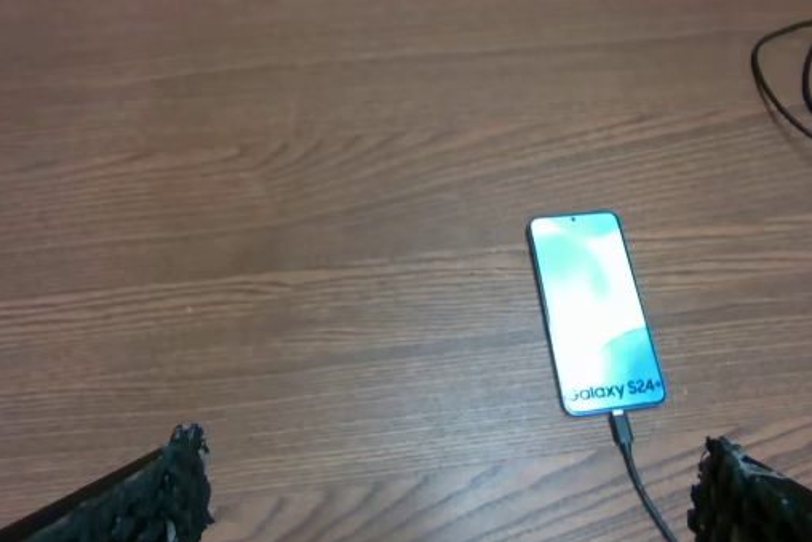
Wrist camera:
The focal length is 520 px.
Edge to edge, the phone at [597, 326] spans 7.5 centimetres.
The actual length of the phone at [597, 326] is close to 15.5 centimetres.
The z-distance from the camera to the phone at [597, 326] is 38.6 centimetres.
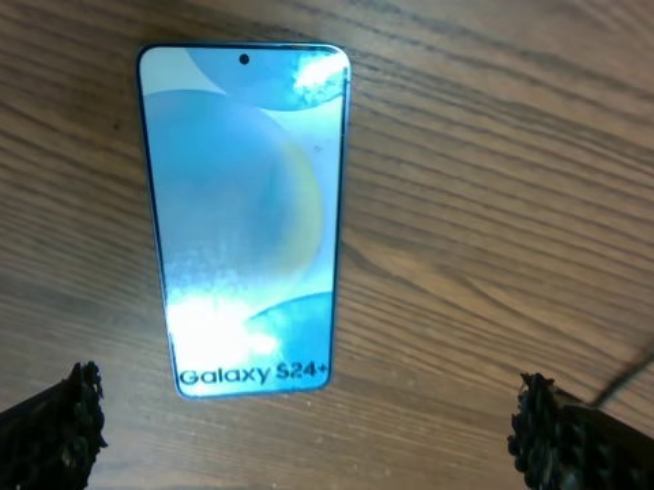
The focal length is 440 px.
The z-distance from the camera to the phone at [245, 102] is 15.9 centimetres.
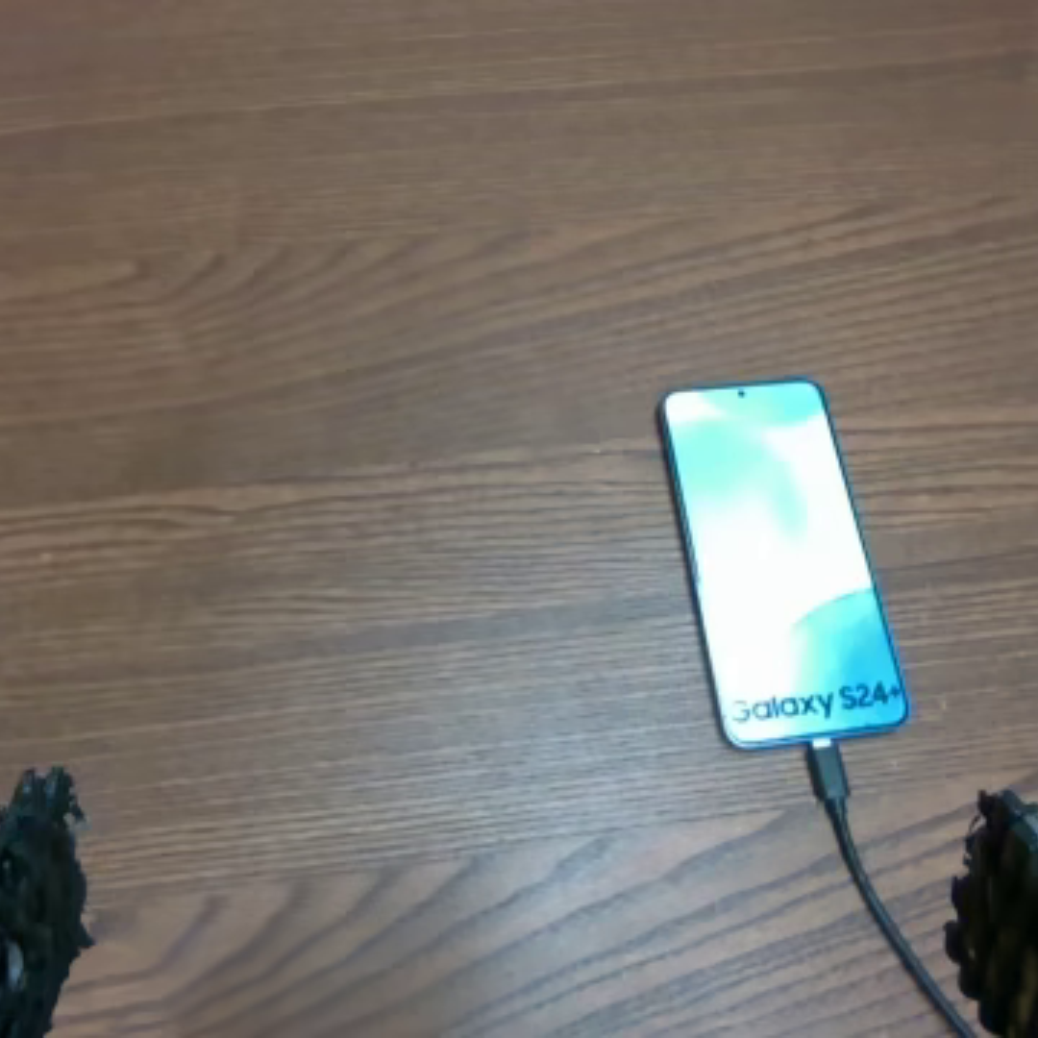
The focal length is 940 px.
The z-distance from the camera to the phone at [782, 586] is 38.5 centimetres.
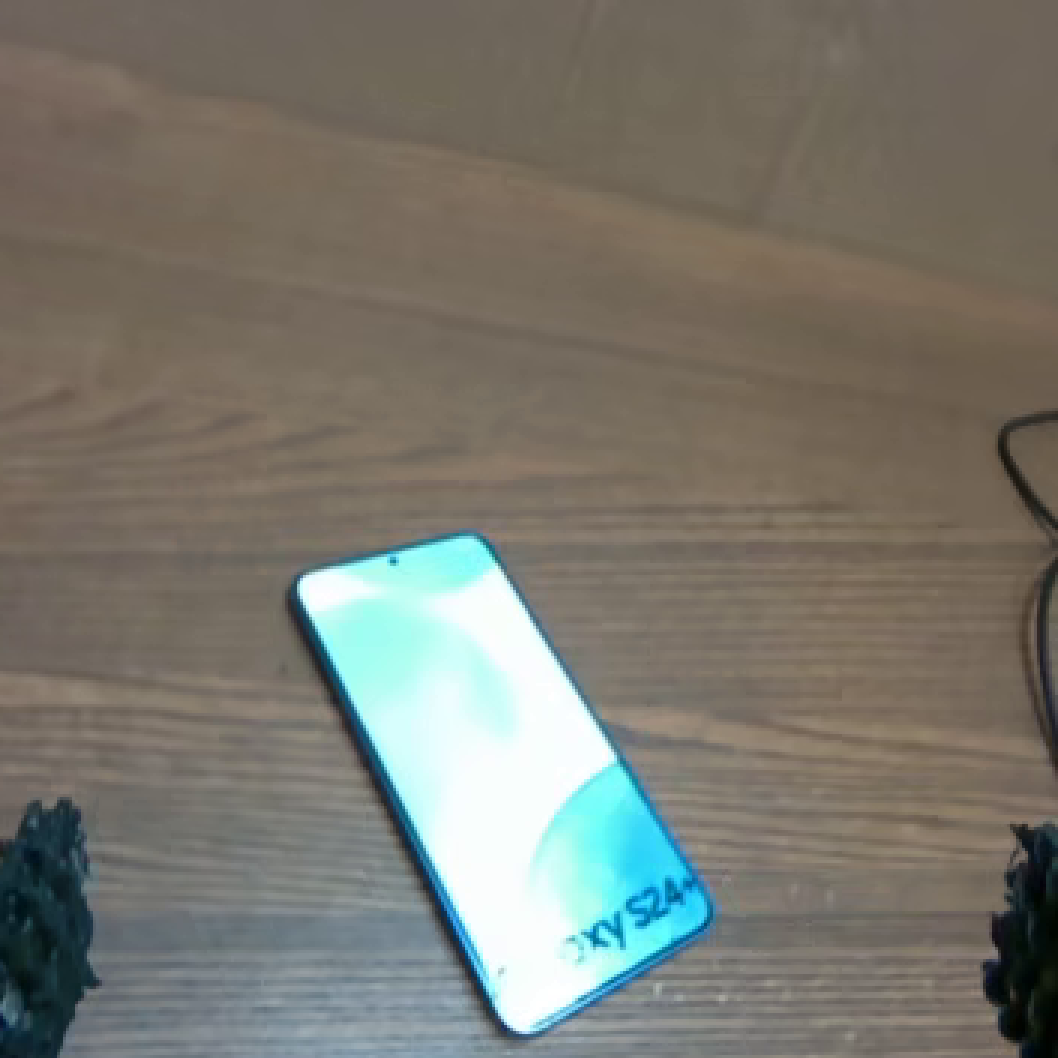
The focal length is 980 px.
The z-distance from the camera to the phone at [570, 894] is 27.8 centimetres.
